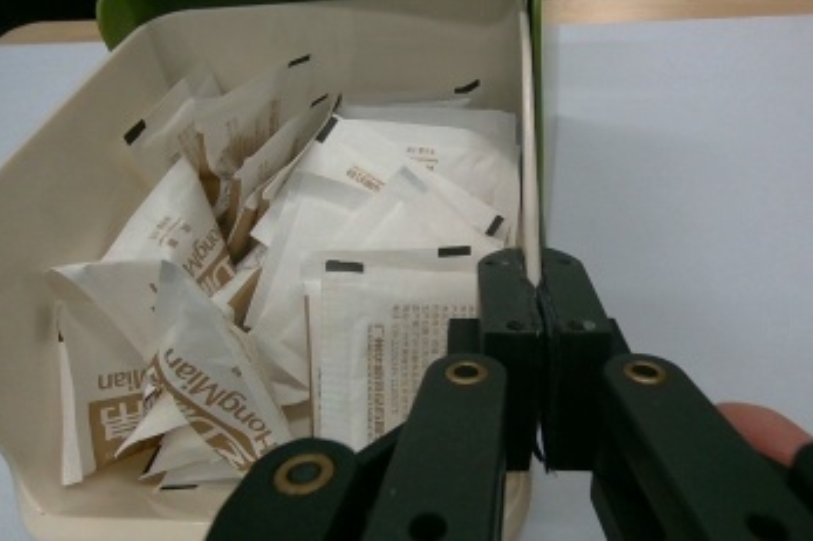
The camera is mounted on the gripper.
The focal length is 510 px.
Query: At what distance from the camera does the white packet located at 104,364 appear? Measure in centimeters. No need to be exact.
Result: The depth is 15 centimeters.
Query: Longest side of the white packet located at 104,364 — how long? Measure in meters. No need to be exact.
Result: close to 0.05 meters
